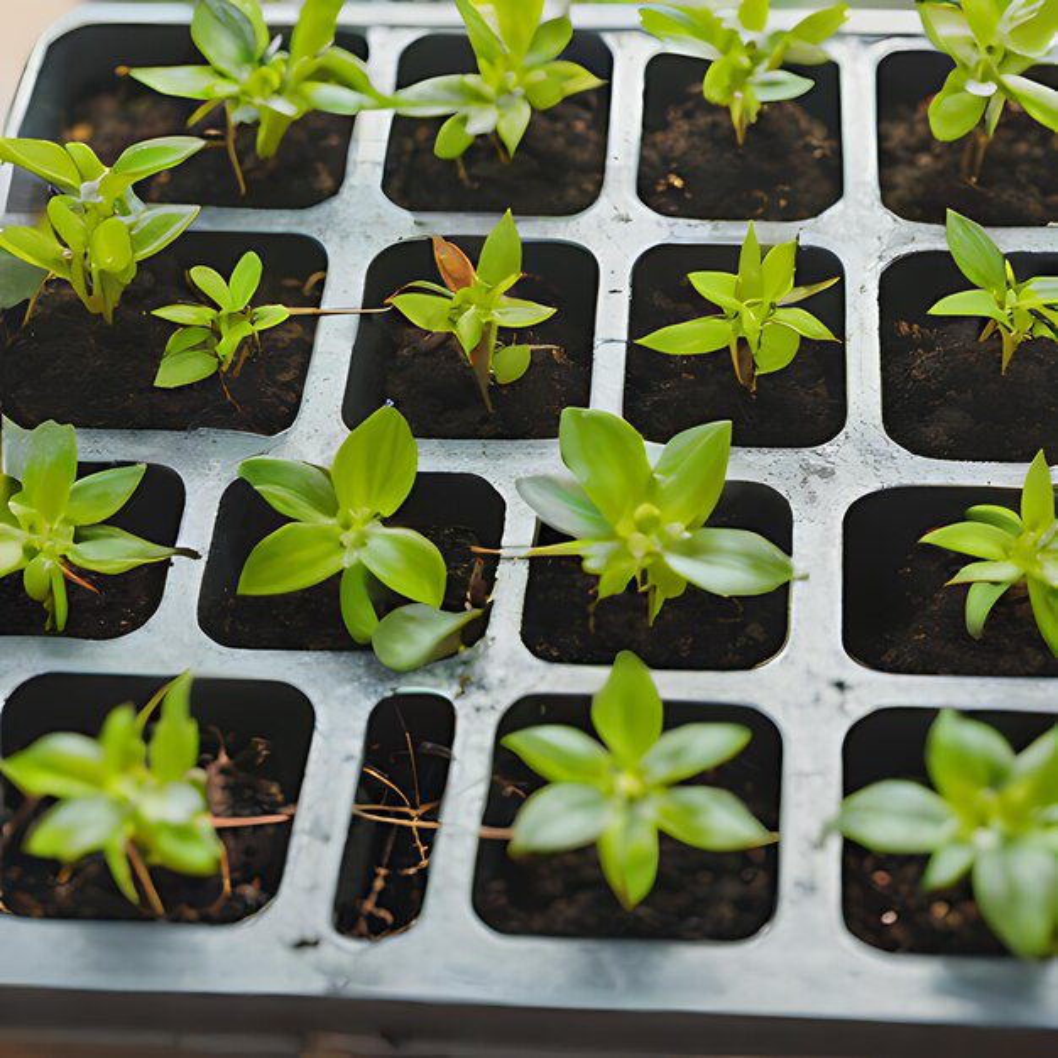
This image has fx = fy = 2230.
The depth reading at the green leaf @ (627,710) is 0.341 m.
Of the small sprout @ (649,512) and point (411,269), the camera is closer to the small sprout @ (649,512).
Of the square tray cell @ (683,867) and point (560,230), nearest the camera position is the square tray cell @ (683,867).
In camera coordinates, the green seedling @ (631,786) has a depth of 0.336 m.
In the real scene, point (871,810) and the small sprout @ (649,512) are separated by 0.061 m, point to point.
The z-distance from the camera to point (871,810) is 0.331 m.
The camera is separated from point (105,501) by 0.376 m.
